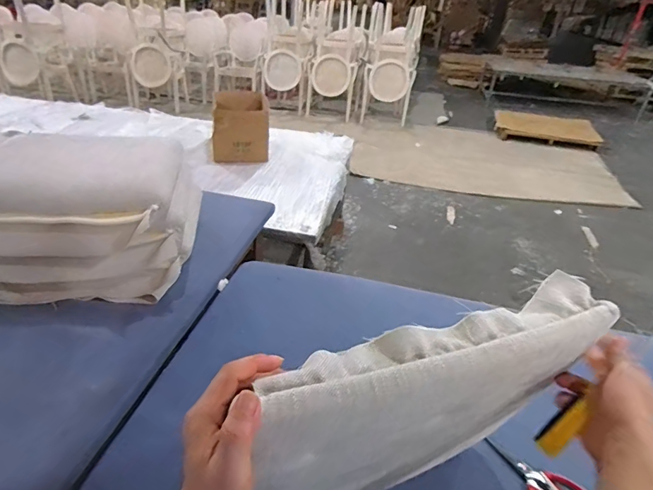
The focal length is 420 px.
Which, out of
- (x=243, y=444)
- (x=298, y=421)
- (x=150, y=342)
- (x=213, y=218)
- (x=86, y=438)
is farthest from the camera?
(x=213, y=218)

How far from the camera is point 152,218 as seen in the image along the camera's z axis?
0.87m

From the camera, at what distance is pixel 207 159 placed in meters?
2.07

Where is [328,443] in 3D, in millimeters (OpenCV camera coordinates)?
(1, 187, 401)

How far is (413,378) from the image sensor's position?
0.37 m

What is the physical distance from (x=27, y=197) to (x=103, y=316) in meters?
0.30

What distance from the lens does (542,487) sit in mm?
687

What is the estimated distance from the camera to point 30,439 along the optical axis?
0.61 m

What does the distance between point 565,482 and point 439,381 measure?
1.558 ft

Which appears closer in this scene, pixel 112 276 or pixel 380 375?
pixel 380 375

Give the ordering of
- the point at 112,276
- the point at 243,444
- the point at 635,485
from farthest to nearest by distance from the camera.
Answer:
the point at 112,276
the point at 635,485
the point at 243,444

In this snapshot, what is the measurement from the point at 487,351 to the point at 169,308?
708 mm

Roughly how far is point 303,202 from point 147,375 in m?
1.08

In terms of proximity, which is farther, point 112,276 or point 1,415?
point 112,276

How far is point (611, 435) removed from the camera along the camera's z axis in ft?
1.44

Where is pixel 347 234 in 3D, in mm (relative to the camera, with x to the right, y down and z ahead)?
(135, -73, 2834)

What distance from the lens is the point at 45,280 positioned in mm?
881

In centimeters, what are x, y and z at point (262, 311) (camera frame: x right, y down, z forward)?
(-16.2, 16.8, 106.1)

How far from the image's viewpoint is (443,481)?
2.219 feet

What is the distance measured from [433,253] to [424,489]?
216.0 centimetres

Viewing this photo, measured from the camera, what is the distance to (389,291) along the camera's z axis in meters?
1.10

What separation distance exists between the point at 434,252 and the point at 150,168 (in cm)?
208.3

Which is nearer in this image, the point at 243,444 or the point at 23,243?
the point at 243,444
